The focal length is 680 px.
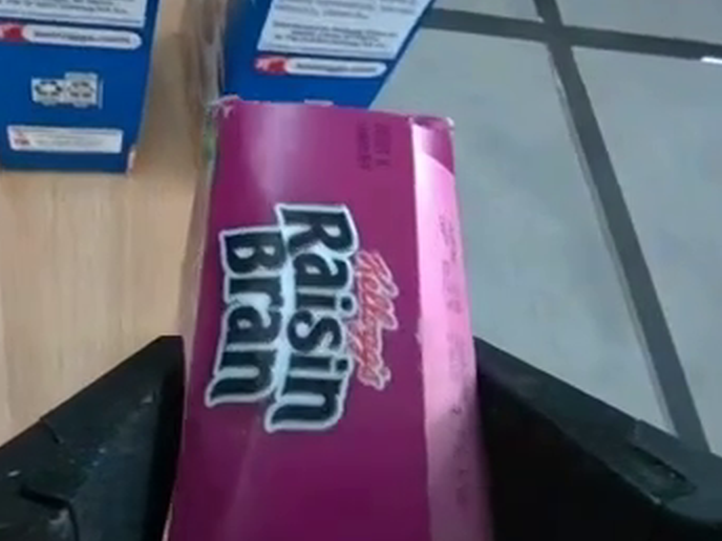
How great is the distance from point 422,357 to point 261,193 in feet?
0.11

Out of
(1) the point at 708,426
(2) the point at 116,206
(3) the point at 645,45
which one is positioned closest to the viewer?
(2) the point at 116,206

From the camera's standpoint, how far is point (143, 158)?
8.90 inches

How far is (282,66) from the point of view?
17.4cm

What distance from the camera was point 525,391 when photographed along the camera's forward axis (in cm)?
8.8

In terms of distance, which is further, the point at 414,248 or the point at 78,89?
the point at 78,89

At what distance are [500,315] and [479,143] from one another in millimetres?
429

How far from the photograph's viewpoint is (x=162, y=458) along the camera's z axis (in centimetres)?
8.6

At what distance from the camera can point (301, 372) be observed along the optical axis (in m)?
0.09

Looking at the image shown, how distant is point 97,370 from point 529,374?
147 mm

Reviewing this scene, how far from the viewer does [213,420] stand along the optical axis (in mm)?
87

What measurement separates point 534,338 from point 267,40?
1368mm

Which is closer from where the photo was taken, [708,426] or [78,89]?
[78,89]

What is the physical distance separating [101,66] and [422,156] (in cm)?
10.2

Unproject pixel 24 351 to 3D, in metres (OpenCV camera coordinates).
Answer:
(-0.100, 0.024, 0.192)

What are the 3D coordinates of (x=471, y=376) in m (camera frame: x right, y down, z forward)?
(0.015, 0.015, 0.098)

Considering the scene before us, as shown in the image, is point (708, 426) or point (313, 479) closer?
point (313, 479)

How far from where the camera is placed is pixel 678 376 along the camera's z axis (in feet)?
5.11

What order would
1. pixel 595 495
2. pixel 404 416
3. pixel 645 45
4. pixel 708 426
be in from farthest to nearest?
pixel 645 45 > pixel 708 426 > pixel 404 416 > pixel 595 495

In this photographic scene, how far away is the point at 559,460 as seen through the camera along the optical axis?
0.08 m

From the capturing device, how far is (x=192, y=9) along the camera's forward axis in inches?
9.02

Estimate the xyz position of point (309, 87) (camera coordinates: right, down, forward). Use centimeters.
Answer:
(-1.4, -5.0, 18.4)

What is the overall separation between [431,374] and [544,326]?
144.2 cm
